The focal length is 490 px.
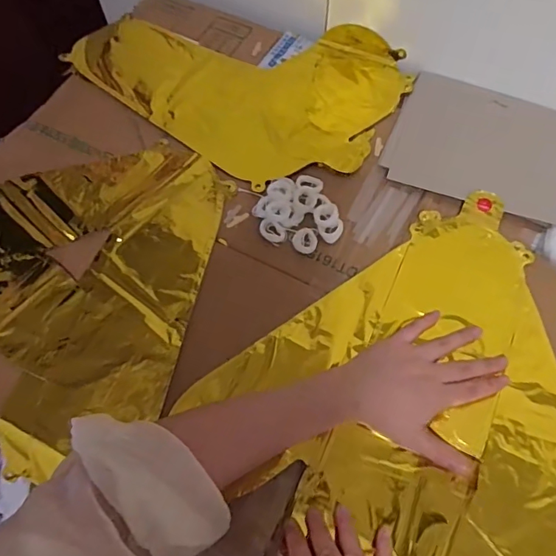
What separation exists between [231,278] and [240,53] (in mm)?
334

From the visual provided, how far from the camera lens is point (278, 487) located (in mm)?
425

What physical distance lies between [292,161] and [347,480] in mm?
342

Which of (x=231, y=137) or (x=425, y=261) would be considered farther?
(x=231, y=137)

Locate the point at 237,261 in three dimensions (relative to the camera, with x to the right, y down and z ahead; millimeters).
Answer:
(-42, -17, 509)

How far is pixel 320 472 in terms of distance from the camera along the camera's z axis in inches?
16.75

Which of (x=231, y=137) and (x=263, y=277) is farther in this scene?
(x=231, y=137)

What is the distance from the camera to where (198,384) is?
1.508 ft

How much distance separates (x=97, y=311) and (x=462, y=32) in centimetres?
52.7

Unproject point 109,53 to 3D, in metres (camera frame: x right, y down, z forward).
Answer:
(-0.233, -0.311, 0.675)

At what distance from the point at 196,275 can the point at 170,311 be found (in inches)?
1.80

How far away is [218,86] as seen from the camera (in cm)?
61.2

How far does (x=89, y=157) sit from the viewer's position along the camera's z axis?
0.581 meters

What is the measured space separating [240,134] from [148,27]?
0.837ft

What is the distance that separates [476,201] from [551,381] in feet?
0.658

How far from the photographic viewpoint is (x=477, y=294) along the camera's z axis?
0.494 m

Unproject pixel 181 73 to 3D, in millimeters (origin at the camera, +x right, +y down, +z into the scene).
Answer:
(-124, -263, 630)

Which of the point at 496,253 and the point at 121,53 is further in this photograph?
the point at 121,53

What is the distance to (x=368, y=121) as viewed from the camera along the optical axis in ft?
1.956

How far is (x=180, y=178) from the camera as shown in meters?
0.552

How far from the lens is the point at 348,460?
0.425 metres

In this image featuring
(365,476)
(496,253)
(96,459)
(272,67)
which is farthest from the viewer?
(272,67)

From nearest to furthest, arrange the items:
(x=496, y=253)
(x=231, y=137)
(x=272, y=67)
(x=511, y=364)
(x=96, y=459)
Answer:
1. (x=96, y=459)
2. (x=511, y=364)
3. (x=496, y=253)
4. (x=231, y=137)
5. (x=272, y=67)
